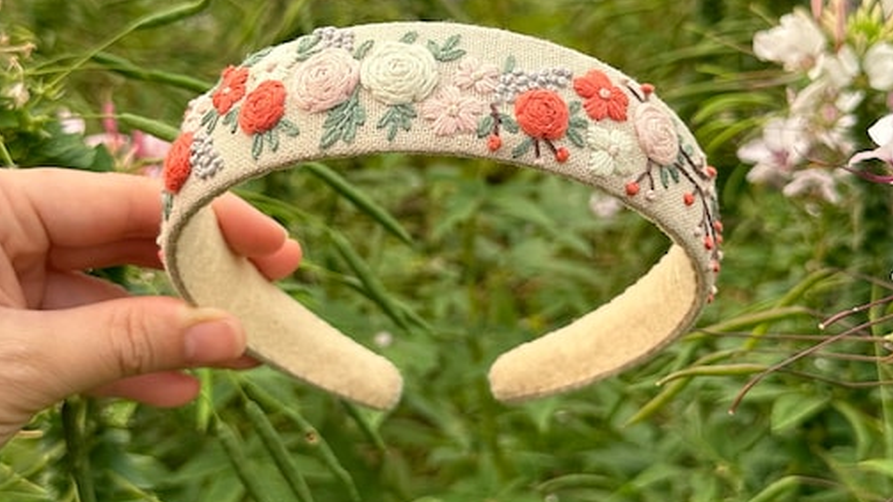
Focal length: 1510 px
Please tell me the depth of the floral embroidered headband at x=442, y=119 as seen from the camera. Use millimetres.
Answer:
The depth is 438 mm.
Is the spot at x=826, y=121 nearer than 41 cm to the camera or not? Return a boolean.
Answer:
false
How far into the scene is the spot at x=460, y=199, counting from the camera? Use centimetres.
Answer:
81.1 cm.
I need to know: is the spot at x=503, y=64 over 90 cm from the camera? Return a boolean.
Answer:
false
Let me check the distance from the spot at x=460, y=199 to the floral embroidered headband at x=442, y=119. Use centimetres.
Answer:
Looks like 37.4 cm.
